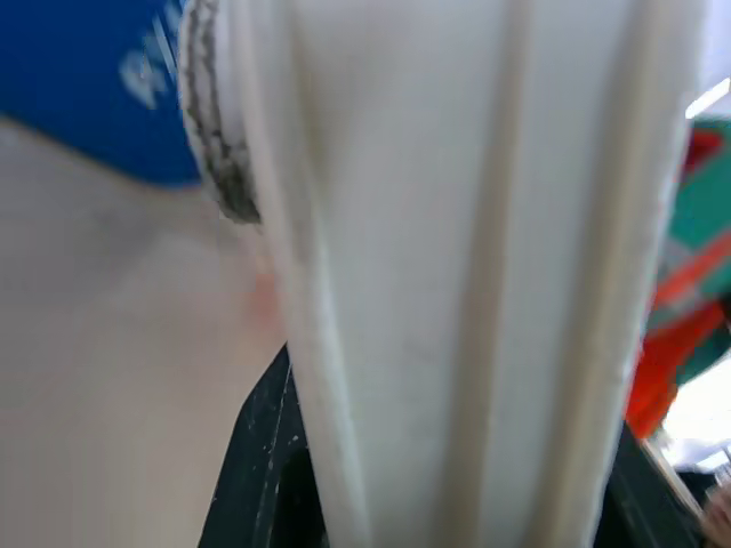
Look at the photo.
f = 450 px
Question: please estimate depth for the surface at (x=233, y=507)
Use centimetres. Leave out the unit.
Answer: 5.6

Question: please estimate depth for the surface at (x=431, y=492)
Use centimetres. Leave out the unit.
Answer: 6.0

Question: please estimate depth for the surface at (x=422, y=491)
Use centimetres. Leave out the unit.
Answer: 6.0

Question: please estimate depth for the surface at (x=224, y=145)
Use centimetres. Leave out the unit.
Answer: 6.1

Question: please estimate depth for the surface at (x=436, y=443)
Use centimetres. Leave out the unit.
Answer: 5.9

Question: please estimate depth for the surface at (x=399, y=465)
Use centimetres. Leave out the unit.
Answer: 5.9

